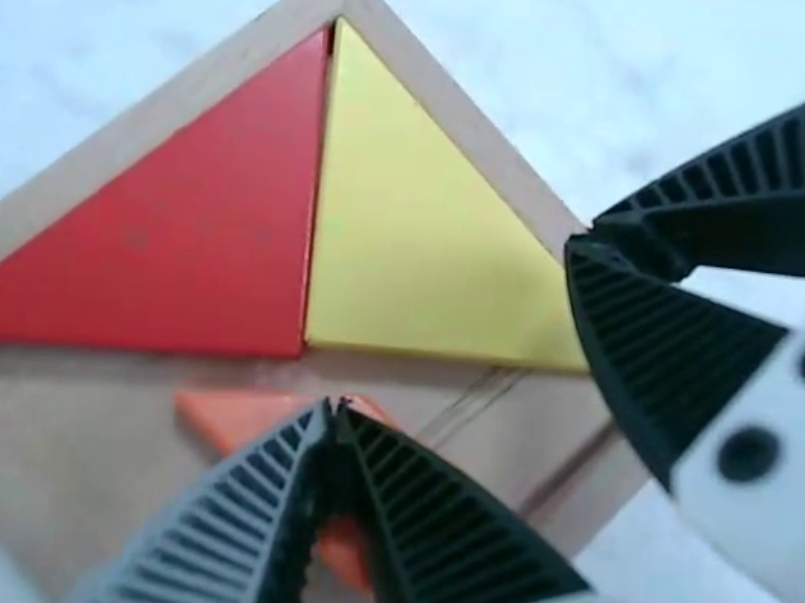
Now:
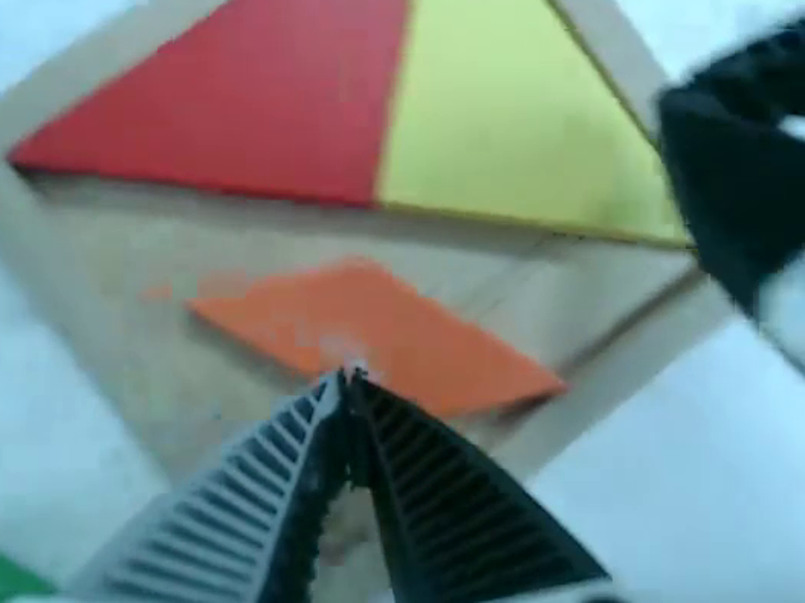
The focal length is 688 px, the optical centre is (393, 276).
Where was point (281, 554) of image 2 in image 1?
on the gripper
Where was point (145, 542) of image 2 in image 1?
on the gripper
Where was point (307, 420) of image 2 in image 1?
on the gripper
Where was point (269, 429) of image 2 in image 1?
on the gripper
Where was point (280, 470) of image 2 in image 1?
on the gripper
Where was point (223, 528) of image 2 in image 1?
on the gripper
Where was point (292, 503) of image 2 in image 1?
on the gripper
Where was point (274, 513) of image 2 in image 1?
on the gripper
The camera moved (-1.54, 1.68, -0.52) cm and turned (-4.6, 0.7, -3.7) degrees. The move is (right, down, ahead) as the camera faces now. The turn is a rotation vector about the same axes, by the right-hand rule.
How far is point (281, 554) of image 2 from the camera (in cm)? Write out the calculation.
In image 1: it moves with the camera, so can't triangulate
Depth by eye ≈ 8.7 cm
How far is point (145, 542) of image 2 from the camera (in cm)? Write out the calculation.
In image 1: it moves with the camera, so can't triangulate
Depth by eye ≈ 8.6 cm
